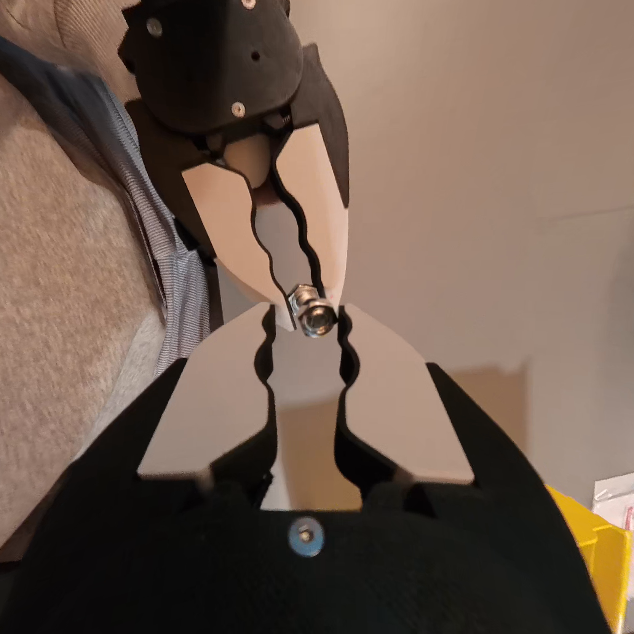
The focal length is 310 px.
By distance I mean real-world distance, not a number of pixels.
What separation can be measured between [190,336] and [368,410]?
29.8 centimetres

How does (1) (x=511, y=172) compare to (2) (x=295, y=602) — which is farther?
(1) (x=511, y=172)

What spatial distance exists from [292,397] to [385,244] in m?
0.18

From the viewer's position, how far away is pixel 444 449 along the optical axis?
0.227ft

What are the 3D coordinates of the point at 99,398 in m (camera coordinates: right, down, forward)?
(-0.150, 0.056, 0.205)

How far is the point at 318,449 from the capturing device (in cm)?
32.7

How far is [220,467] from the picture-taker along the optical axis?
0.06 metres

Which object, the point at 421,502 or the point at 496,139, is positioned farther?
the point at 496,139

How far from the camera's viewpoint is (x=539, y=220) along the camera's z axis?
0.33m

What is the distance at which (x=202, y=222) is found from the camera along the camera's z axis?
0.14 m

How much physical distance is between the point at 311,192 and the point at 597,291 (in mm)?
379

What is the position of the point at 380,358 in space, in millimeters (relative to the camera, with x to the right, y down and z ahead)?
(20, 13, 97)

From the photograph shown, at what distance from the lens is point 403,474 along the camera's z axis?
64 mm

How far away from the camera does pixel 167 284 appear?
0.32 metres

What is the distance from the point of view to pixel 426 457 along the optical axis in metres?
0.07

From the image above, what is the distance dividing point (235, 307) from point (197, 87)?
181 millimetres

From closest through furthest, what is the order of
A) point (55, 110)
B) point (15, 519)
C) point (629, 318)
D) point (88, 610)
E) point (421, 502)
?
point (88, 610) < point (421, 502) < point (15, 519) < point (55, 110) < point (629, 318)

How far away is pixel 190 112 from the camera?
5.23 inches

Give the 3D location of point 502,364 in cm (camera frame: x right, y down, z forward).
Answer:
(20.7, 5.5, 35.1)

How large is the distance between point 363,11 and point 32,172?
0.29 meters

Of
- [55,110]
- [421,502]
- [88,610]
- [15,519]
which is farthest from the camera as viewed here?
[55,110]

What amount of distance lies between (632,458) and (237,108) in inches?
23.30

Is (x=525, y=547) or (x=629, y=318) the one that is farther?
(x=629, y=318)
